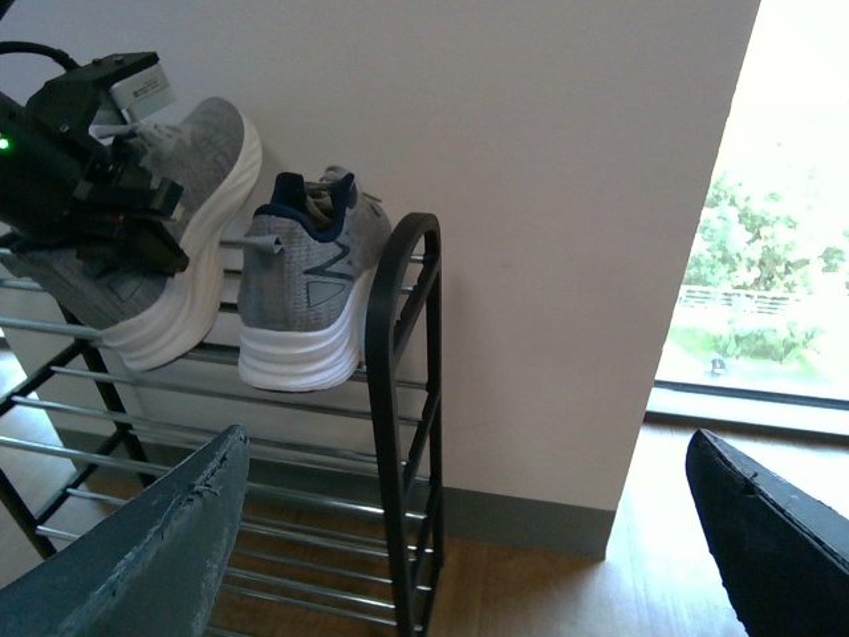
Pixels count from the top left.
Along where the gripper points, the separation between its tips and the white label at (149, 86) is 10.9 inches.
Relative to the gripper, the white label at (149, 86) is on the left.
